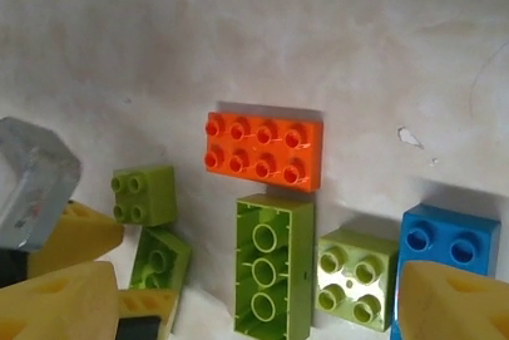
For the green square lego at pixel (356, 275) and the lime green lego at pixel (163, 254), the object closer to the fingertips of the gripper is the green square lego.
If the green square lego at pixel (356, 275) were picked up and set down at the orange brick at pixel (250, 147), it would have traveled across the image to the left.
To place the lime green lego at pixel (163, 254) at the blue lego at pixel (453, 239), the robot would have to move it horizontally to the right in the image.
In this shot, the vertical image direction of the orange brick at pixel (250, 147) with respect to the lime green lego at pixel (163, 254) is up.
toward the blue lego at pixel (453, 239), the camera-relative depth direction for the lime green lego at pixel (163, 254): closer
